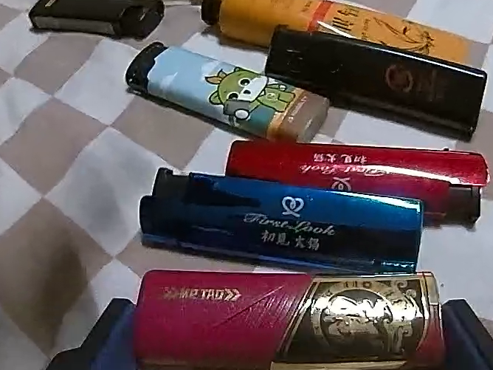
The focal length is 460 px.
camera-to-black lighter at column 432, row 92 distance (cm): 14.9
width of the black lighter at column 432, row 92 in scene (cm): 2.4
